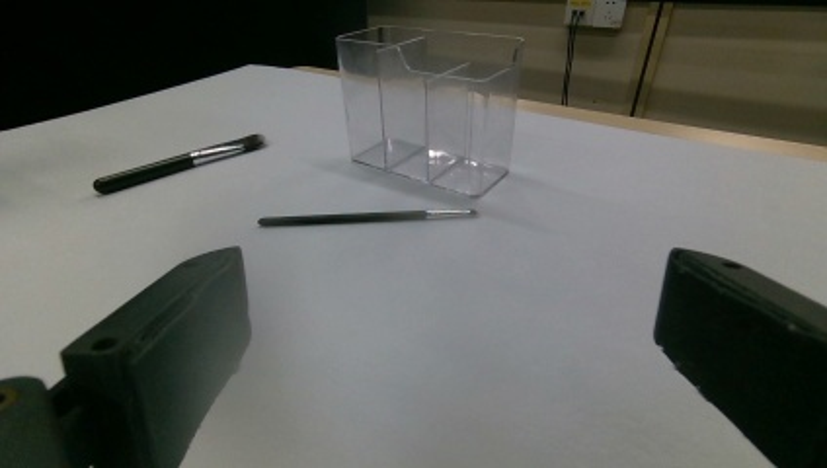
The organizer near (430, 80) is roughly 13 centimeters across.
